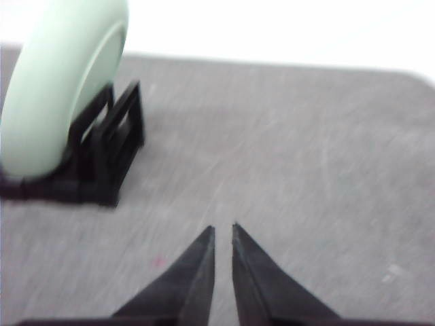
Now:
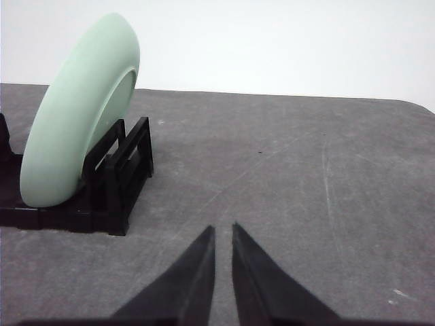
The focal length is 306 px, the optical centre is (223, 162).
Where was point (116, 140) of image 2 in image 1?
[105, 105]
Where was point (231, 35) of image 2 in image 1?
out of view
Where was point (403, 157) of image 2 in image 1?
[403, 130]
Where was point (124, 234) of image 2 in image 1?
[115, 206]
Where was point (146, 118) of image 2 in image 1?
[136, 83]
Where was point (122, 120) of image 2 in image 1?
[111, 84]
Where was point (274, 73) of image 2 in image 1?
[273, 38]
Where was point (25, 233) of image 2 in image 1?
[10, 203]
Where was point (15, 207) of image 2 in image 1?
out of view
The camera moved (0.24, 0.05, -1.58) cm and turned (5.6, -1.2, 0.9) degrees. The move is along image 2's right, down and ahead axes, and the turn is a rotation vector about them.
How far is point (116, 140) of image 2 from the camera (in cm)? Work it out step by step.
Same point in image 1: (105, 105)
Lens distortion: small
Without the rotation = (105, 105) rotated by (-5.6, 1.2, -0.9) degrees = (113, 138)
Shift in x = 113 - 116 = -3 px, too small to triangulate
Depth ≈ 32.6 cm
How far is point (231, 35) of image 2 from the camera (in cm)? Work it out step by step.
Same point in image 1: out of view, so can't triangulate
Depth ≈ 65.8 cm
